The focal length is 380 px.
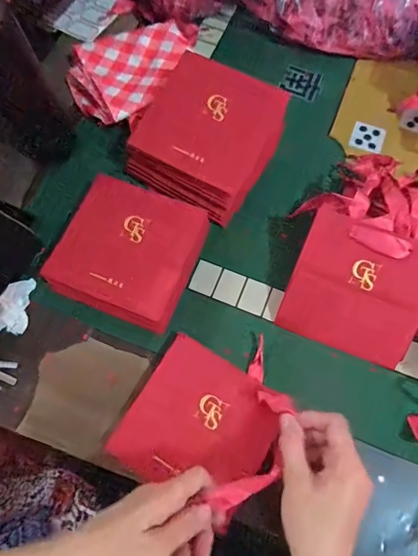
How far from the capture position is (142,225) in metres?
0.430

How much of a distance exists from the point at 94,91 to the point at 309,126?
0.291m

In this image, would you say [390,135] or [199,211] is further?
[390,135]

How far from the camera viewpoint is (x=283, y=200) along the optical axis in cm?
47.3

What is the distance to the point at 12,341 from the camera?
1.398ft

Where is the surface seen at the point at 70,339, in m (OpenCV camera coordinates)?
(-0.154, 0.068, 0.426)

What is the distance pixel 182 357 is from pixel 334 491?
0.617 feet

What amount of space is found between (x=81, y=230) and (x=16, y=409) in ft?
0.665

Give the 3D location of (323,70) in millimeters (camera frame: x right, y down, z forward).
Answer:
(168, -303, 560)

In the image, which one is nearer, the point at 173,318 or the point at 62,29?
the point at 173,318

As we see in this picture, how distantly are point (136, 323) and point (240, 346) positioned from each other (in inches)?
4.71

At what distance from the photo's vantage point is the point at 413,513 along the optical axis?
38.2 cm

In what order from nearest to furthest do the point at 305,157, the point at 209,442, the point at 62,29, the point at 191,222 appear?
the point at 209,442, the point at 191,222, the point at 305,157, the point at 62,29

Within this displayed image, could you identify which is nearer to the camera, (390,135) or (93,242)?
(93,242)

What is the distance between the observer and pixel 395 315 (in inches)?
15.89

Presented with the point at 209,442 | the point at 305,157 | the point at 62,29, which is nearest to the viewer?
the point at 209,442

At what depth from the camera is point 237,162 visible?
0.437 metres

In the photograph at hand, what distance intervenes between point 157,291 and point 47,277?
119 millimetres

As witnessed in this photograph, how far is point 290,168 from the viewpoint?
0.490 metres

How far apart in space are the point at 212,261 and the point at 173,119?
0.170 m

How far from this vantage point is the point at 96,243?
42.5 centimetres

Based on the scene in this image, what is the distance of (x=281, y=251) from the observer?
0.461 m

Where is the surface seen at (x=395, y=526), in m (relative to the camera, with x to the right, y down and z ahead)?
(0.187, 0.249, 0.384)
